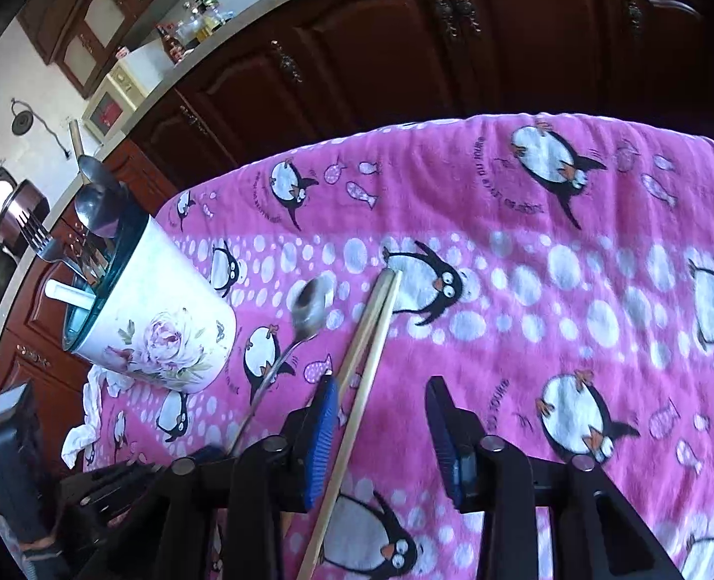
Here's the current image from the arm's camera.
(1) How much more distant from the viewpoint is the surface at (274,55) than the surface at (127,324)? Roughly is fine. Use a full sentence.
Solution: The range offset of the surface at (274,55) beyond the surface at (127,324) is 0.45 m.
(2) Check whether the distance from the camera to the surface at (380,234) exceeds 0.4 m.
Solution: No
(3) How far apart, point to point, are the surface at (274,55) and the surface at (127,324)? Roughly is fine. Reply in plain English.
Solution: Straight-line distance, the surface at (274,55) to the surface at (127,324): 0.77 m.
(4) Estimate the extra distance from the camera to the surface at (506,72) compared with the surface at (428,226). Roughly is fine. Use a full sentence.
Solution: The distance from the camera to the surface at (506,72) exceeds that to the surface at (428,226) by 0.33 m.
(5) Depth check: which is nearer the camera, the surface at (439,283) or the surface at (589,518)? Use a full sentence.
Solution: Of the surface at (439,283) and the surface at (589,518), the shallower in depth is the surface at (589,518).
